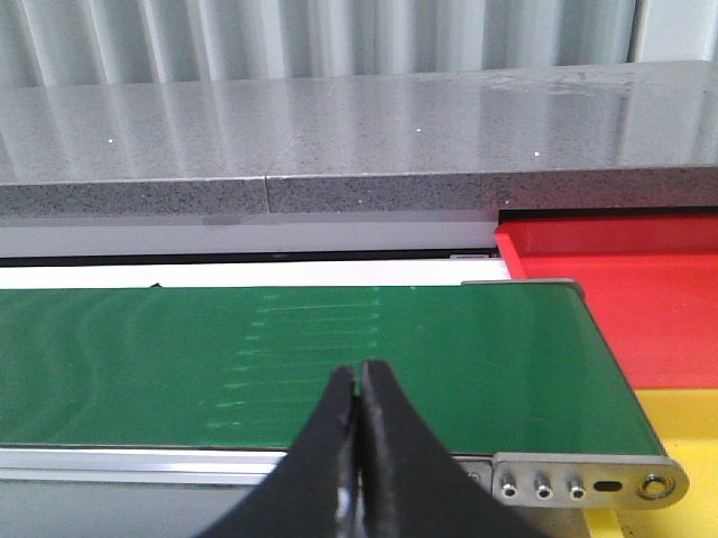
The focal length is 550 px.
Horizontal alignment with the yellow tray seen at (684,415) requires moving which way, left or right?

right

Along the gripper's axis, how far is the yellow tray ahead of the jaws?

16.7 cm

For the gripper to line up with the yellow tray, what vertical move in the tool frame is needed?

12.8 cm down

